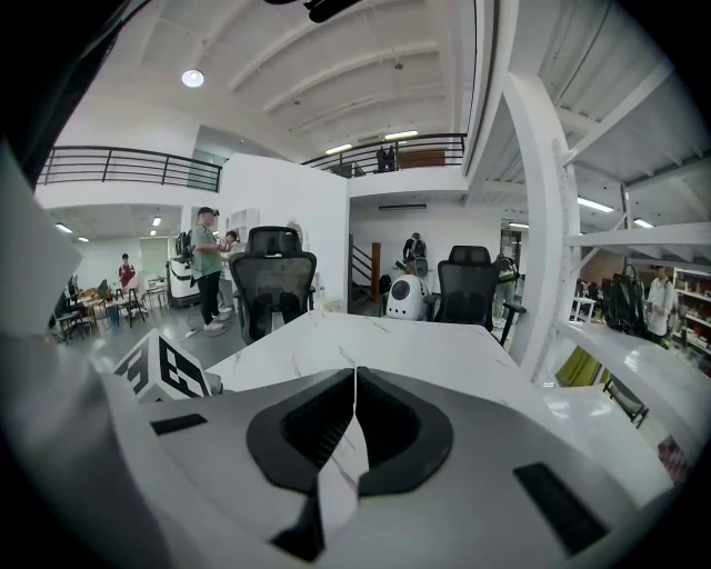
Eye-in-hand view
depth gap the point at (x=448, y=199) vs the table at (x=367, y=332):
3.00 meters
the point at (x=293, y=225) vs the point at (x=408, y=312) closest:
The point at (x=408, y=312)
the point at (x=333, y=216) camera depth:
2.09 meters
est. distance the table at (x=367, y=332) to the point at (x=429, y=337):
0.19 meters
